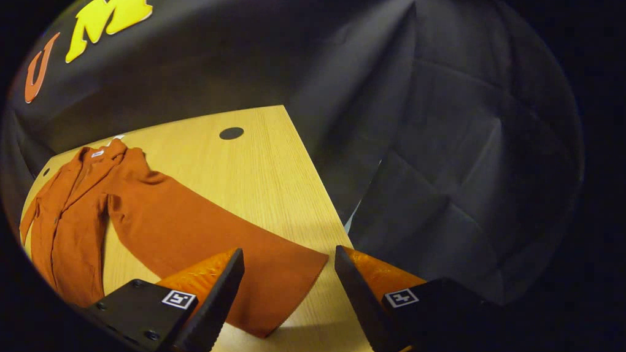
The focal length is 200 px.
Comparing the cuff at (x=289, y=282) and point (x=150, y=146), the smaller distance from the camera belongs to the cuff at (x=289, y=282).
The camera's distance to point (x=140, y=254) comes out to 15 cm.
In camera coordinates, point (x=309, y=73) has a depth of 45 cm.
The camera is separated from point (x=360, y=36) by 38 cm.
In the real scene, the cuff at (x=289, y=282) and point (x=150, y=146) are separated by 44 cm, point to point.
